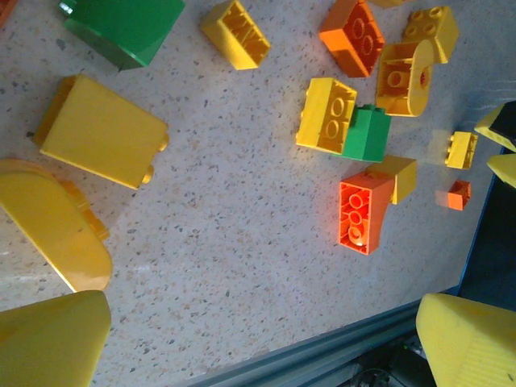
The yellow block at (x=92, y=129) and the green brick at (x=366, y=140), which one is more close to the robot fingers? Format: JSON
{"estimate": "yellow block"}
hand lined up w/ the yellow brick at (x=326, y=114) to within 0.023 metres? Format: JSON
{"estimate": false}
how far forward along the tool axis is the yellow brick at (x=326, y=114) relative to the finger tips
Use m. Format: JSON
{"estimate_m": 0.152}
